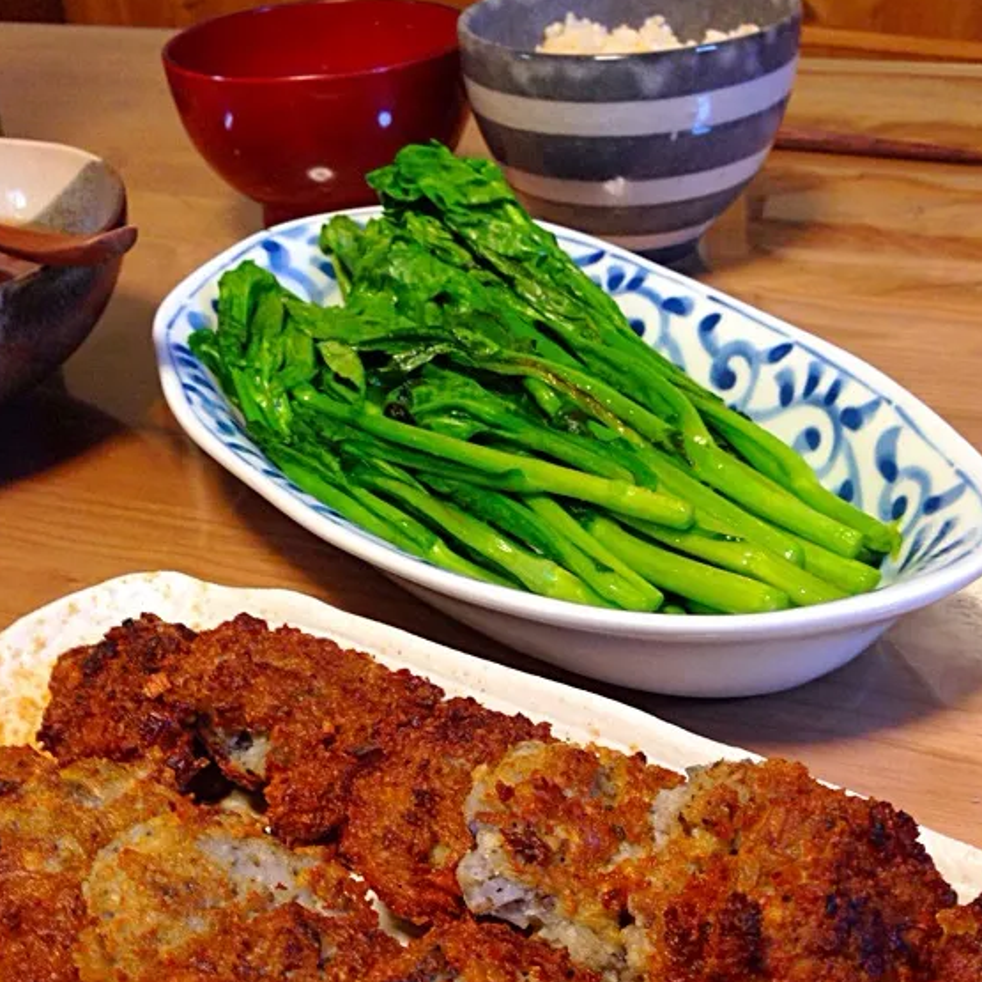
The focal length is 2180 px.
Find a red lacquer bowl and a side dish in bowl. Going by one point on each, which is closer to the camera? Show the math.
Red lacquer bowl: at (315, 96), depth ≈ 75.2 cm
Side dish in bowl: at (574, 439), depth ≈ 62.3 cm
Comparison: 62.3 < 75.2
Closer: side dish in bowl
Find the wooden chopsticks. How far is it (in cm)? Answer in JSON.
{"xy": [887, 147], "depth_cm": 86.5}
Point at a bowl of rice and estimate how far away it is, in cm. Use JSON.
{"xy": [632, 96], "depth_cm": 71.0}
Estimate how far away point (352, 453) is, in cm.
62.8
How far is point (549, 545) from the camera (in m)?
0.604
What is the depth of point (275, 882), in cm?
51.3
